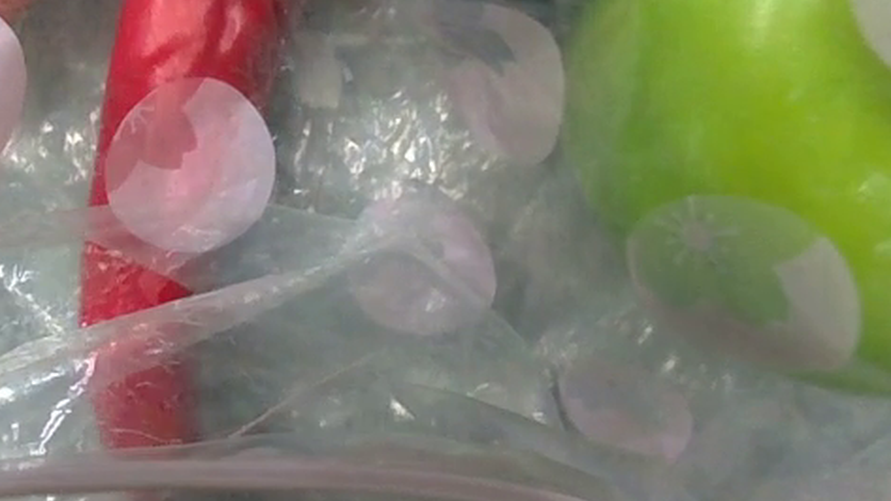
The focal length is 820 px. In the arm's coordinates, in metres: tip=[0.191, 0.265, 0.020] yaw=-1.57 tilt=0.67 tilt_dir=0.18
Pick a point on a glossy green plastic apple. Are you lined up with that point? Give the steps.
Glossy green plastic apple: at (884, 200)
Where the gripper would land if lowered straight down: (358, 437)
Gap right in the picture: about 0.061 m
Gap up in the picture: about 0.046 m
Picture right, in the arm's axes = (cos(yaw), sin(yaw)) = (cos(-1.57), sin(-1.57)) = (0.001, -1.000)
Picture up, in the arm's axes = (-sin(yaw), cos(yaw)) = (1.000, 0.001)
Move = gap right * picture right + gap up * picture up = 0.061 * (0.001, -1.000) + 0.046 * (1.000, 0.001) = (0.046, -0.061) m
Goal = tip + move = (0.191, 0.265) + (0.046, -0.061) = (0.237, 0.204) m
Length of the move = sqrt(0.046^2 + (-0.061)^2) = 0.076 m
Lined up (within 0.02 m)? 0.076 >= 0.02, so no
